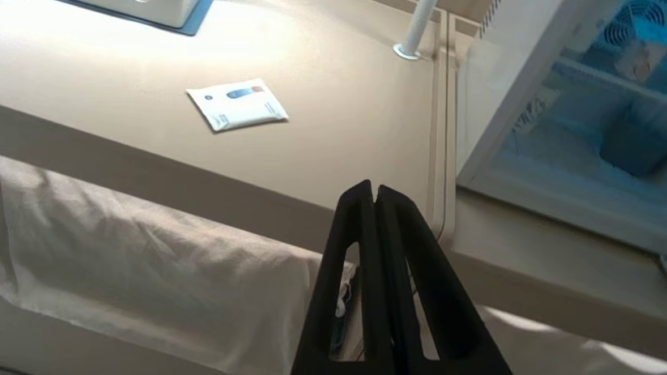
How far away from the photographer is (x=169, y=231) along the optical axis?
988 mm

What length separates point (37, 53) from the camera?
75.7 centimetres

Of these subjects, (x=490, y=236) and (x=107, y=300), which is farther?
(x=107, y=300)

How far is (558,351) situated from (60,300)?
98.1cm

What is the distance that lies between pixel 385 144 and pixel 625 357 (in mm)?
630

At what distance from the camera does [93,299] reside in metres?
1.025

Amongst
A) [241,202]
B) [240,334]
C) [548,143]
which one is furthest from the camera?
[240,334]

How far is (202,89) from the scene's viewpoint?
0.793 meters

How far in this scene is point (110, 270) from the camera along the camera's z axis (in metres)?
1.015

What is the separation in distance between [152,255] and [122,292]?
113mm

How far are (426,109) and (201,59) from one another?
0.385 metres

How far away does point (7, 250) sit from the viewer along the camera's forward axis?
100.5 centimetres

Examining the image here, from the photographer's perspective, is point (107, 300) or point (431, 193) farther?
point (107, 300)

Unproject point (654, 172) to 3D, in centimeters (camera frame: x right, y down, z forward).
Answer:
(51.5, -2.3, 84.6)

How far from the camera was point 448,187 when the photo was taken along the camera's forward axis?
747 millimetres

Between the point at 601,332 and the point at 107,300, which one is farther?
the point at 107,300

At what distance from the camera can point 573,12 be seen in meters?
0.592

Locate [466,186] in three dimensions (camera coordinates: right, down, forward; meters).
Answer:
(0.194, 0.000, 0.774)

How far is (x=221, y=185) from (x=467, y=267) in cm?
35.1

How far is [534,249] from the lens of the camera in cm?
74.4

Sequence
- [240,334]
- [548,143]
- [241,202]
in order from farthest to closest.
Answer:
[240,334], [548,143], [241,202]

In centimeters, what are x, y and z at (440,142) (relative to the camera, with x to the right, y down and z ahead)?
(16.6, -6.8, 82.6)

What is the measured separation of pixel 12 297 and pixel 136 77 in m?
0.542
